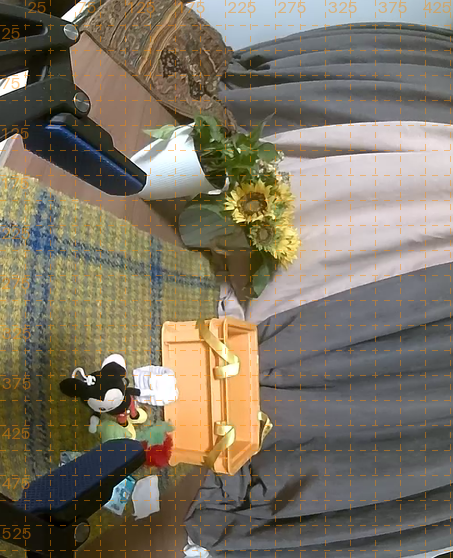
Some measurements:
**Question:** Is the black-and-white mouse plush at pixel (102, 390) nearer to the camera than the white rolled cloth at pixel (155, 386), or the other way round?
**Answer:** Should be the black-and-white mouse plush.

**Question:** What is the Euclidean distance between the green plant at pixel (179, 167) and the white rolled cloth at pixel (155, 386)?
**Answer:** That's roughly 36.7 cm.

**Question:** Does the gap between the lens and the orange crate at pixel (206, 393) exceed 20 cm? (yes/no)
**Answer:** Yes

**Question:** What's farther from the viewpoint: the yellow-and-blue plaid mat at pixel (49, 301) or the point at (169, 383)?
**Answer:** The point at (169, 383), by depth.

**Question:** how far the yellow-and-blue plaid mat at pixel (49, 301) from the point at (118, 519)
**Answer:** It comes to 36.2 cm.

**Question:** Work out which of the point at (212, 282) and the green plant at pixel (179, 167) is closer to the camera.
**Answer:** The green plant at pixel (179, 167) sits closer.

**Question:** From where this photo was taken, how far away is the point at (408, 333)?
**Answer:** Approximately 57.3 cm.

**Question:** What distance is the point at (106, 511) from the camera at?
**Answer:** Approximately 32.2 cm.

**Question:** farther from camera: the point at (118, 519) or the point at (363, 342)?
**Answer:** The point at (363, 342) sits farther back.

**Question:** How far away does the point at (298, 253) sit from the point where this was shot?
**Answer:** Roughly 73.0 cm from the viewpoint.

